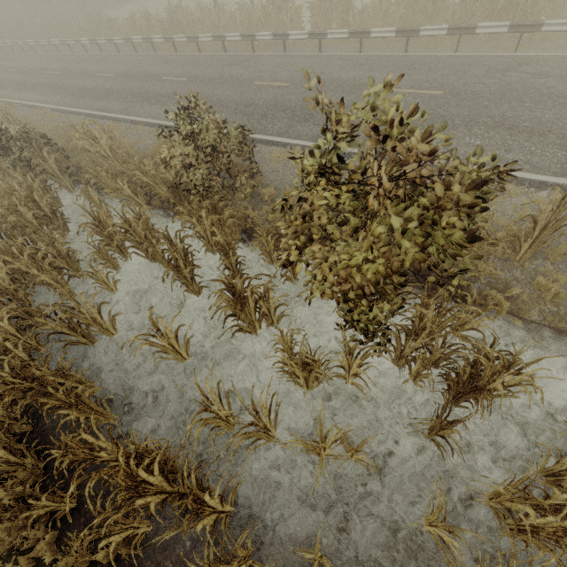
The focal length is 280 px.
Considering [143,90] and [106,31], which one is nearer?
[143,90]

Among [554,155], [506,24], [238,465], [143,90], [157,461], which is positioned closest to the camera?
[157,461]

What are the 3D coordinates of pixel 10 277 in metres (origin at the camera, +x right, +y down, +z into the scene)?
(-6.54, -0.14, 6.79)

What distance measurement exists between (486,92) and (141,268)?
11.7 meters

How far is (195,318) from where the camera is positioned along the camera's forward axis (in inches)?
256

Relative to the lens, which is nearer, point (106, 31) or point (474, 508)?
point (474, 508)

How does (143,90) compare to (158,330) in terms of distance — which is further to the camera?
(143,90)

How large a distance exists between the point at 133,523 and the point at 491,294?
690 centimetres

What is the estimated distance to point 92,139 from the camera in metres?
8.88

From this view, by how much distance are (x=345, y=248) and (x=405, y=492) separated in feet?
12.0

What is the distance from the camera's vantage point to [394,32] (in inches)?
459

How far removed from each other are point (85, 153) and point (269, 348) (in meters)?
11.0

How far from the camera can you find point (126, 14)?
109ft

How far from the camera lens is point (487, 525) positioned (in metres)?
3.80

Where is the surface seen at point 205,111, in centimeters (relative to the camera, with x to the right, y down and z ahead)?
(-178, -396, 652)

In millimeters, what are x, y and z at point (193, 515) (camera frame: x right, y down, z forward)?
(-977, 2517, 3080)

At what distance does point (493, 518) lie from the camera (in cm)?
383

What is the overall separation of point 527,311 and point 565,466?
103 inches

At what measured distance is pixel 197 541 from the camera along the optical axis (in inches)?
162

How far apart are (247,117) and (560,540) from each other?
41.2 ft

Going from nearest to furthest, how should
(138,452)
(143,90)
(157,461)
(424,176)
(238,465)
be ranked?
1. (424,176)
2. (157,461)
3. (138,452)
4. (238,465)
5. (143,90)

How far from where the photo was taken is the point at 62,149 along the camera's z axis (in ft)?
35.4

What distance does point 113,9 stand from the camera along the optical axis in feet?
112
